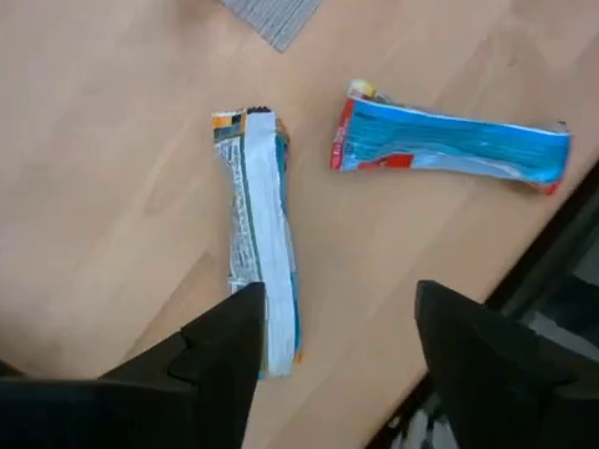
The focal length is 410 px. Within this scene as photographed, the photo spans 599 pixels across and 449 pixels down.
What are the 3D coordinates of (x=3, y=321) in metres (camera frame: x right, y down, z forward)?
(-0.155, 0.051, 0.205)

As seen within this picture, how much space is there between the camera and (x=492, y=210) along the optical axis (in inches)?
10.62

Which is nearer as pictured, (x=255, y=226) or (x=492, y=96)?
(x=255, y=226)

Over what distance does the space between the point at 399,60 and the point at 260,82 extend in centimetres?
8.6

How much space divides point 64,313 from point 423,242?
0.214m

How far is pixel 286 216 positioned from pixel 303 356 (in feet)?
0.285

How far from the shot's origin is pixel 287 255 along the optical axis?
0.722ft

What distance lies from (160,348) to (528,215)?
0.277m

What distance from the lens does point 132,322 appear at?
22.0cm

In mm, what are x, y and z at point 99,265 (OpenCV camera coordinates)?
(-108, 22, 214)

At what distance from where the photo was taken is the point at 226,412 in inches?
2.75

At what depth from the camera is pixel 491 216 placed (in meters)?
0.270

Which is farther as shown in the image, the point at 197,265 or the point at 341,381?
the point at 341,381

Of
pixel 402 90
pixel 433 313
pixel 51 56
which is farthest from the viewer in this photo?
pixel 402 90

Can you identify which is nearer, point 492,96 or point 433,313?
point 433,313

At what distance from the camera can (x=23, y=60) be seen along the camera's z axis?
0.198 m

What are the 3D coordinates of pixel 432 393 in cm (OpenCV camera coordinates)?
(8.3, 10.6, 25.3)

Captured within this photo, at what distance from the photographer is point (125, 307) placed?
0.219m

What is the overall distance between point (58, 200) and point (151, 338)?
0.294 feet

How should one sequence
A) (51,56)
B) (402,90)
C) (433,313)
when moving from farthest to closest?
(402,90)
(51,56)
(433,313)

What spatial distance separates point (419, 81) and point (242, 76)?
4.26 inches

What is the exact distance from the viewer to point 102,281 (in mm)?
215

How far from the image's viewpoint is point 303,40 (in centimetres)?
22.8
